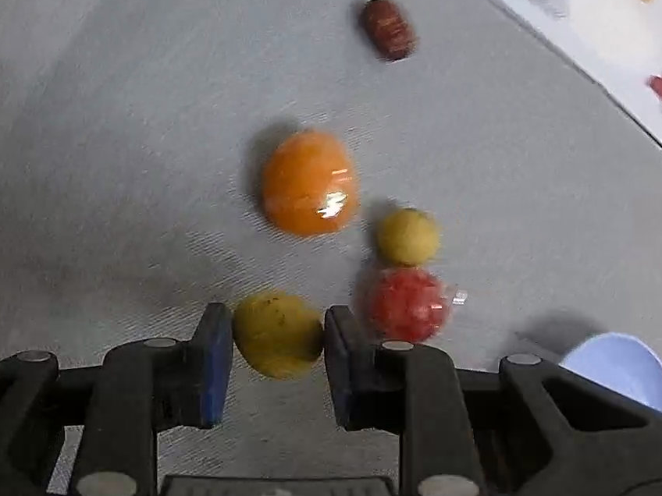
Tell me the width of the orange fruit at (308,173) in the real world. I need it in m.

0.036 m

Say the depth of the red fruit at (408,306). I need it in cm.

22.4 cm

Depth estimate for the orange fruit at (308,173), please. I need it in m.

0.215 m

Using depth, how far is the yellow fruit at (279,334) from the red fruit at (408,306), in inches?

3.9 in

